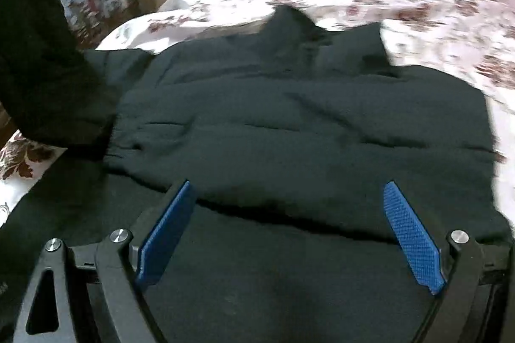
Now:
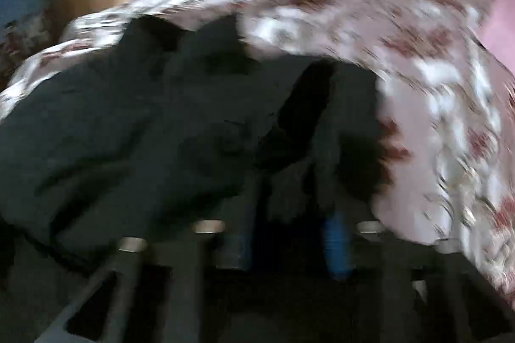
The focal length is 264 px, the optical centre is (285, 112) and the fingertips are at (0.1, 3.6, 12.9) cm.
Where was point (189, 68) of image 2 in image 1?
[347, 63]
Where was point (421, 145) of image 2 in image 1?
[511, 152]
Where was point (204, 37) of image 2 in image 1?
[360, 38]
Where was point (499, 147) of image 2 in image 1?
out of view
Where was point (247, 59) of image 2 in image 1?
[389, 65]
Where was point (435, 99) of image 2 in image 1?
out of view
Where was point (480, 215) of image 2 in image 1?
out of view
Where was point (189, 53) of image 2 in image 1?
[347, 50]
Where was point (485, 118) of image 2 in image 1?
out of view
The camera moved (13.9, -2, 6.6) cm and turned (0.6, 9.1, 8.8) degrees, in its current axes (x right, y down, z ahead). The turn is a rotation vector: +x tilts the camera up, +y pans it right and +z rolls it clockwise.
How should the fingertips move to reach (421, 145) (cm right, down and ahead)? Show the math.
Same point in image 1: (511, 152)
Lens distortion: too large to triangulate
Depth by eye ≈ 24.4 cm
Right of the camera ≈ 14.0 cm
Down from the camera ≈ 3.4 cm
Offset = (right, down, depth) - fingertips = (14.0, 3.4, 24.4) - (0.1, 3.6, 12.9) = (13.9, -0.2, 11.5) cm
Between the fingers? no
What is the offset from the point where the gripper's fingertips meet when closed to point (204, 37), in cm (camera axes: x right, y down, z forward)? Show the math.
Same point in image 1: (360, 38)
Lens distortion: too large to triangulate
Depth by eye ≈ 32.4 cm
Right of the camera ≈ -10.6 cm
Down from the camera ≈ -9.8 cm
Offset = (right, down, depth) - fingertips = (-10.6, -9.8, 32.4) - (0.1, 3.6, 12.9) = (-10.7, -13.4, 19.5) cm
Between the fingers? no
